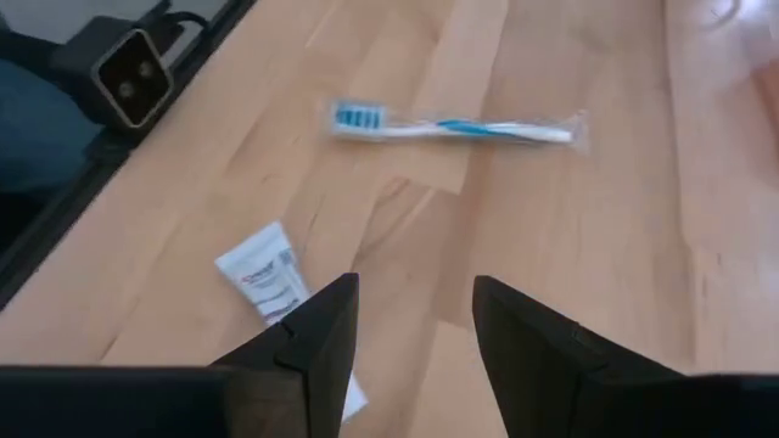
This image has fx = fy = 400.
1. Take the white toothpaste tube at pixel (258, 267) as the reference point: in the frame, is the toothbrush at pixel (358, 116) up or down from it?
(A) up (B) down
A
2. Are the fingertips left or right of the toothbrush at pixel (358, 116) from this viewpoint?
(A) right (B) left
A
3. Would you say the white toothpaste tube at pixel (258, 267) sits to the left of the claw?
(A) No (B) Yes
B
4. Will the fingertips stop short of the toothbrush at pixel (358, 116) if the gripper is pushed forward 30 cm?
(A) Yes (B) No
B
